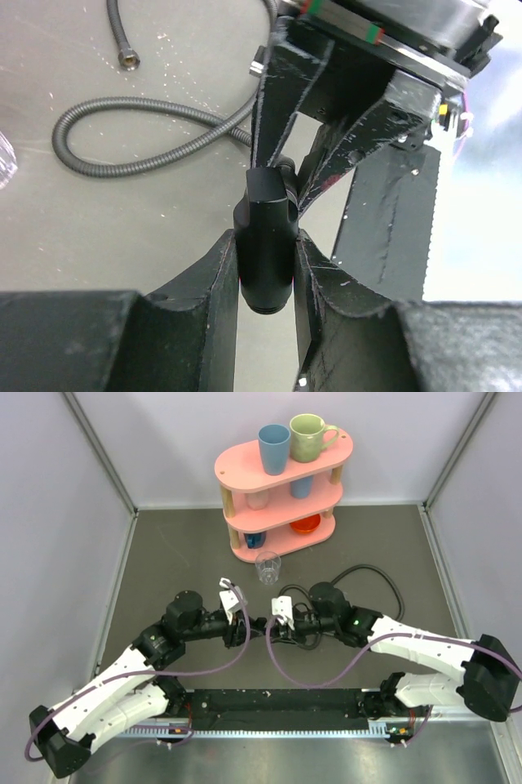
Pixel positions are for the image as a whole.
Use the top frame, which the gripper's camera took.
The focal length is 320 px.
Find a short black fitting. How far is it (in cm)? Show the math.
Pixel: (265, 244)
Edges: (236, 240), (294, 240)
Span in the image = 294 - 236 = 58 px
True span ≈ 2.2 cm
Distance from the camera = focal length * true span / span in the image = 320 * 2.2 / 58 = 12.1 cm
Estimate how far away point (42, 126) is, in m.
0.353
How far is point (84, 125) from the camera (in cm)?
36.4
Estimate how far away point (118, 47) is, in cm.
41.3
